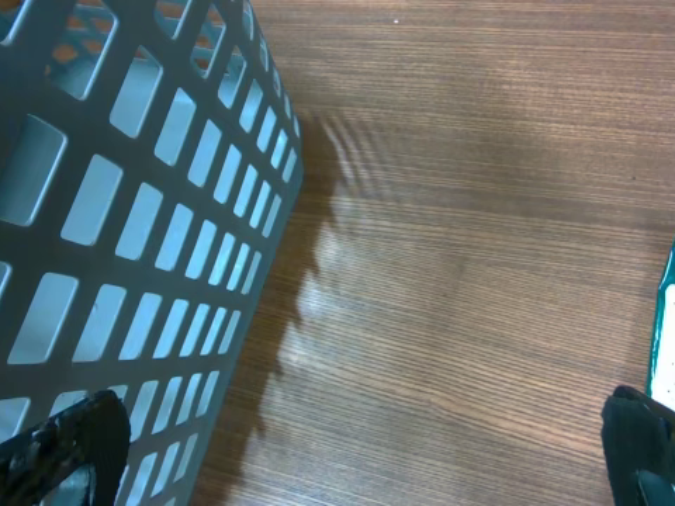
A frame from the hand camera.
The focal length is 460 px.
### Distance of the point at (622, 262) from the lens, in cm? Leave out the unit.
26.8

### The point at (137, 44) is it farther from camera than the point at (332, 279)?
Nope

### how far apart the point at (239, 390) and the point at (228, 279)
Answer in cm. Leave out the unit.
10.5

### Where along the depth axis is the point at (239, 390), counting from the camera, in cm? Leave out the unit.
31.6

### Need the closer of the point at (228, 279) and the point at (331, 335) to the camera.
point at (228, 279)

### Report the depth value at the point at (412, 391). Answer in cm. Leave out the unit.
28.4

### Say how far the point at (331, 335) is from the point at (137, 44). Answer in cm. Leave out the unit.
20.9

